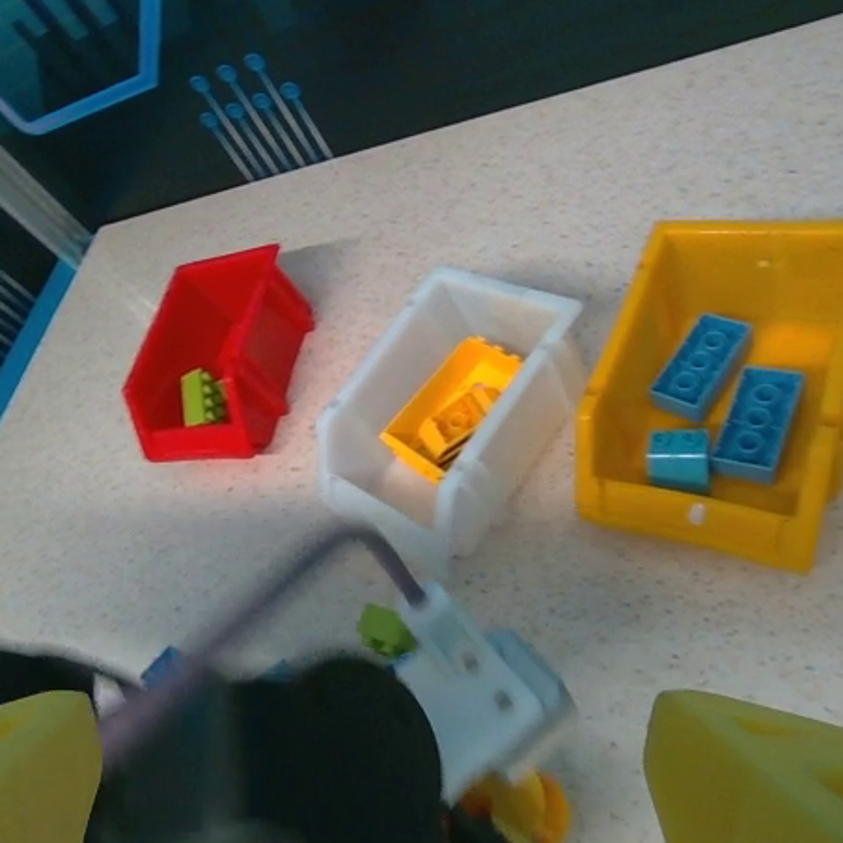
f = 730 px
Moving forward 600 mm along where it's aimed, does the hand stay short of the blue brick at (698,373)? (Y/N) N
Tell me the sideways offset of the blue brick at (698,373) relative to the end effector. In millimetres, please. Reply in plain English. To line the gripper up with the blue brick at (698,373), it needs to move 200 mm right.
